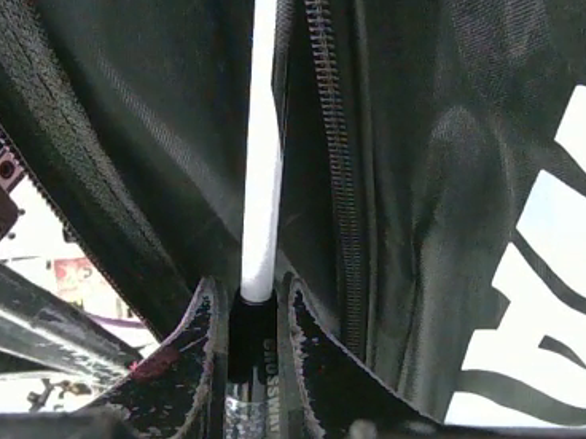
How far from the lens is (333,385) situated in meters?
0.086

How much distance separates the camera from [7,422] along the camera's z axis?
0.034 m

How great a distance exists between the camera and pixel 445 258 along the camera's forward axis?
175 mm

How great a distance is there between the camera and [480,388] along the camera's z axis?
0.194 metres

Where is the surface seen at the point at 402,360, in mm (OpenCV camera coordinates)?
(34, 44, 197)

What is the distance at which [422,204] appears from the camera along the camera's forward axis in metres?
0.167

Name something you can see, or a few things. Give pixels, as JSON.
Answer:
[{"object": "thin white shaft", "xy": [265, 105]}]

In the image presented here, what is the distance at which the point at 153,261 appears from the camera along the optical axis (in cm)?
14.5

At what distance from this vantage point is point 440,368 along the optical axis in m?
0.194

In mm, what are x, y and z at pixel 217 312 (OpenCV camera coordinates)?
(-14, 17, 116)

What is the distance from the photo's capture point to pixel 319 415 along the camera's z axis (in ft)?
0.242

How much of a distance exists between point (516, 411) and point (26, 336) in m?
0.144

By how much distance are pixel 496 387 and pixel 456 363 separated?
0.014 metres

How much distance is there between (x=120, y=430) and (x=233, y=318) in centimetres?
8.6
